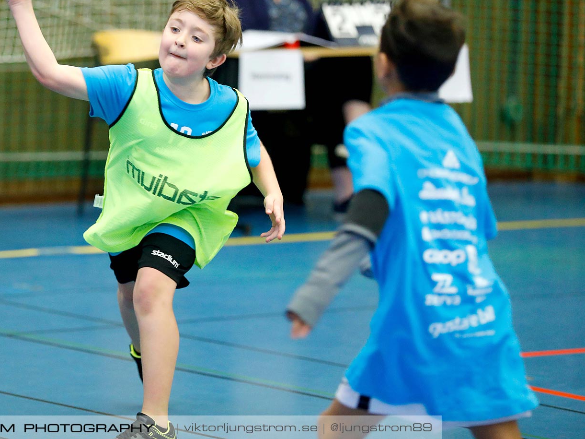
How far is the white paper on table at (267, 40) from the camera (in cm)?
1175.0
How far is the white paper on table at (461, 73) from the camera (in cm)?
1237.5
